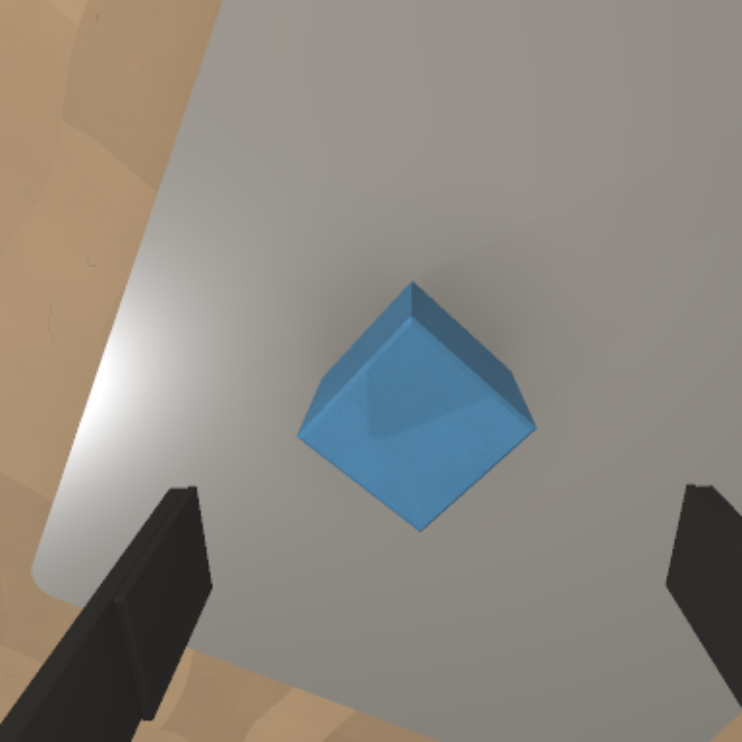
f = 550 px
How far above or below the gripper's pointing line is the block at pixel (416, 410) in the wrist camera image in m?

up by 0.011 m

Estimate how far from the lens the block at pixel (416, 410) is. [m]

~0.130 m

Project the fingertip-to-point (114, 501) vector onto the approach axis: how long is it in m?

~0.076 m

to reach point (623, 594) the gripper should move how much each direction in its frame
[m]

right by 0.073 m, then down by 0.082 m, then forward by 0.072 m

